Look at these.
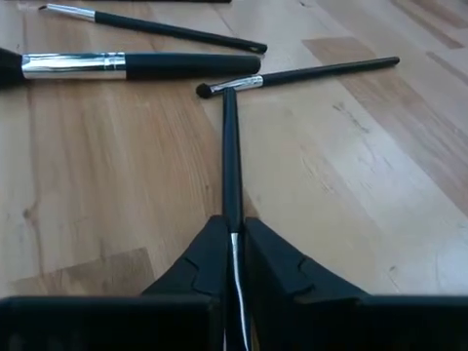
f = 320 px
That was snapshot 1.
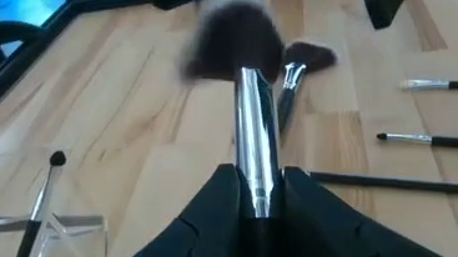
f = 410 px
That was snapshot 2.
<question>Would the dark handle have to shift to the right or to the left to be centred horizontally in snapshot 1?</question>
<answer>right</answer>
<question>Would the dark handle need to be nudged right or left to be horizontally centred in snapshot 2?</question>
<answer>left</answer>
